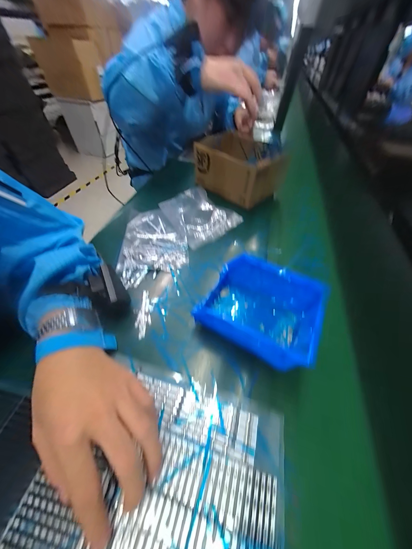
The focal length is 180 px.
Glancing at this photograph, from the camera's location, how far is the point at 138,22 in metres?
0.465

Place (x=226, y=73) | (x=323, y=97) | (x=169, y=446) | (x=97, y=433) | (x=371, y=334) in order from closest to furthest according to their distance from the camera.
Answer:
(x=97, y=433) → (x=169, y=446) → (x=226, y=73) → (x=371, y=334) → (x=323, y=97)

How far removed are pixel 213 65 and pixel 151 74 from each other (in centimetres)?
13.4

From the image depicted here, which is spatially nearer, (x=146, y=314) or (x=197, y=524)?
(x=197, y=524)

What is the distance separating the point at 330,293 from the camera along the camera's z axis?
0.474m

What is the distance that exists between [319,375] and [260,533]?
0.422 metres

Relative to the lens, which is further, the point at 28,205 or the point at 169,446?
the point at 28,205

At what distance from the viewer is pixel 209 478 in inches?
6.81

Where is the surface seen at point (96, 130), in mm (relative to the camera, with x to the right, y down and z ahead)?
(-1254, -1648, 2104)

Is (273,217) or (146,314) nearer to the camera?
(146,314)

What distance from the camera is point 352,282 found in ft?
1.470

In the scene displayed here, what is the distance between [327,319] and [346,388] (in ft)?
0.550

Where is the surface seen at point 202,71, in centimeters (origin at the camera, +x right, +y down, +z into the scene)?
(-0.8, -44.4, 40.3)

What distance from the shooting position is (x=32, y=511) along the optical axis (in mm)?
160

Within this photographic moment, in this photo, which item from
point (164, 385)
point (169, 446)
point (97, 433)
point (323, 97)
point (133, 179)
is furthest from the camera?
point (323, 97)

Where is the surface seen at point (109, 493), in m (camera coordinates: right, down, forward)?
(-0.086, 0.196, 0.165)

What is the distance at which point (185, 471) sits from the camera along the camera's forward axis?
17.7cm

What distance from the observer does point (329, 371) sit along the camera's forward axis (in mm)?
476

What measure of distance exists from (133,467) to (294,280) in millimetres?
250

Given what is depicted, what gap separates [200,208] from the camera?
418 millimetres

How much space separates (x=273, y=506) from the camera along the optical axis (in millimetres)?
165

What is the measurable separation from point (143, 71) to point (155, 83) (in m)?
0.054

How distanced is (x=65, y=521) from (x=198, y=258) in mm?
329
